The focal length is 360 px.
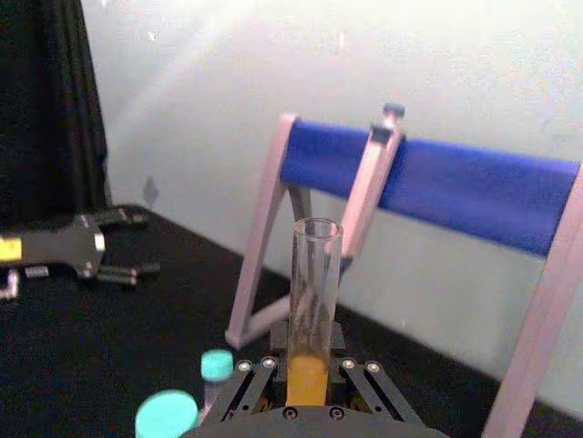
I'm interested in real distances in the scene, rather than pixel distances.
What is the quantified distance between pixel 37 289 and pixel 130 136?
0.437 metres

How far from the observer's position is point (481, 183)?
27.6 cm

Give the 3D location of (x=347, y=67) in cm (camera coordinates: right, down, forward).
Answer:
(7.4, -19.2, 45.2)

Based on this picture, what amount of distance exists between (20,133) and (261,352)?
0.816m

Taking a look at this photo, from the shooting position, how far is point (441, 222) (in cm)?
29.6

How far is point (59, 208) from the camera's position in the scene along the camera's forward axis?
94.5 centimetres

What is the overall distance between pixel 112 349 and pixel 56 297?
0.153 m

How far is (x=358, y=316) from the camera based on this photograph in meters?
0.516

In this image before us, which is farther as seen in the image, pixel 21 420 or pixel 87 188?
pixel 87 188

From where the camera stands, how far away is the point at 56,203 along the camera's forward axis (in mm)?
937

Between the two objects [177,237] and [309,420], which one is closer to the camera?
[309,420]

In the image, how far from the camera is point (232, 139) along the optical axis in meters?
0.623

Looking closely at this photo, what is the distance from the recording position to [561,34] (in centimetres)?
31.4

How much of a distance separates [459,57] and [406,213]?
187 millimetres

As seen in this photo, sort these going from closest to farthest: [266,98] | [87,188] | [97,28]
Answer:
1. [266,98]
2. [97,28]
3. [87,188]

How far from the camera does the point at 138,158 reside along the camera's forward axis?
0.837 meters

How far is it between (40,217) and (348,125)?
859 mm

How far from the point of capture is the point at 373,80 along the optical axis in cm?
43.5

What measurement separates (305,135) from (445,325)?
0.292 meters

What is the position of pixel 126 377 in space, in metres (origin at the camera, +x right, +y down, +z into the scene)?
(-0.174, 0.168, 0.380)

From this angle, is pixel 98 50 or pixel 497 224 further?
pixel 98 50

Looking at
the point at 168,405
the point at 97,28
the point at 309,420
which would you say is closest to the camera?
the point at 309,420

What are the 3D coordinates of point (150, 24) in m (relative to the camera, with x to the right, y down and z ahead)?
(-0.268, -0.377, 0.688)
